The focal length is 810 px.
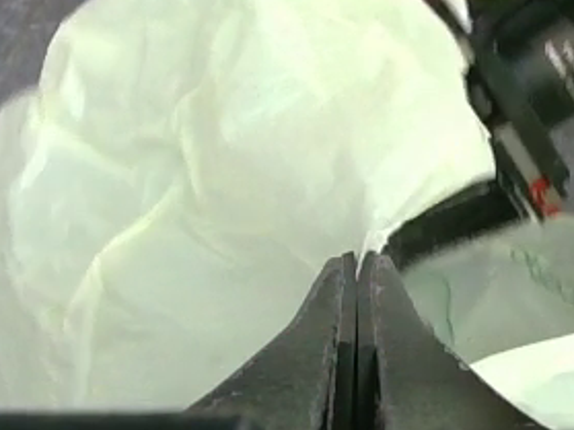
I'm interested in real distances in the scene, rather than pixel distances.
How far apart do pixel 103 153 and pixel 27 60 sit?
41.1cm

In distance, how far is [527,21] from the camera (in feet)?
1.020

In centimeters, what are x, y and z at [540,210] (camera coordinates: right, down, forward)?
(9.8, -0.2, 30.6)

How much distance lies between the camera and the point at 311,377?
9.1 cm

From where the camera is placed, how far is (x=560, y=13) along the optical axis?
0.304 meters

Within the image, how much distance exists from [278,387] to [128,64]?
0.155m

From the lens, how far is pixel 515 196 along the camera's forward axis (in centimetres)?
30.7

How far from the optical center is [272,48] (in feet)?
0.666

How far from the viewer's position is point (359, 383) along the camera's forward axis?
0.096 meters

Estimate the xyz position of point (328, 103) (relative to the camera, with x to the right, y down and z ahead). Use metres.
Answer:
(0.010, -0.026, 0.191)

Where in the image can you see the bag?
(212, 128)

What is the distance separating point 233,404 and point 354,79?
123 millimetres

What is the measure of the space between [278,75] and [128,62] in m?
0.049

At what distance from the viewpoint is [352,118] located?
0.613 ft

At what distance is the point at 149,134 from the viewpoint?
219 millimetres
